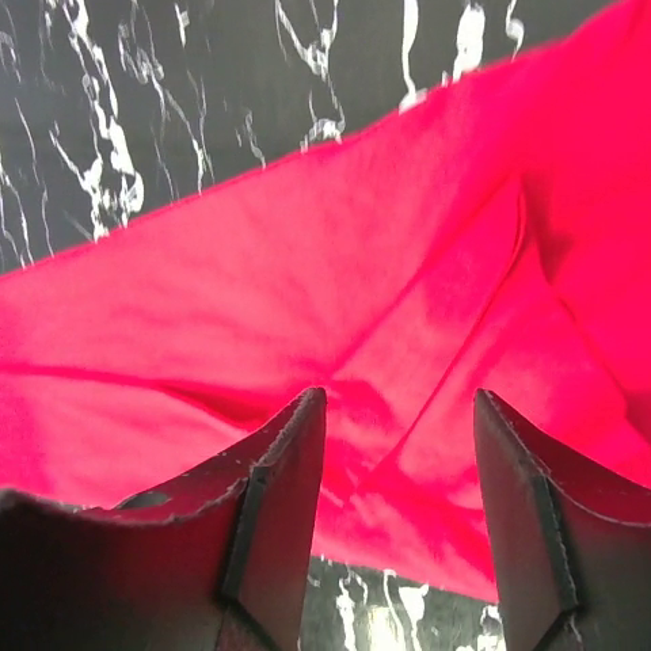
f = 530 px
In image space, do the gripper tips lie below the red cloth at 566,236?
Yes.
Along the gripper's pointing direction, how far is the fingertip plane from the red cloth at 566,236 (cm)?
About 7.1 cm, forward only.
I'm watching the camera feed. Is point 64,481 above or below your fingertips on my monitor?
Point 64,481 appears below the fingertips in the photo.
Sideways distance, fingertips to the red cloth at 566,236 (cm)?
It comes to 6.2 cm right.
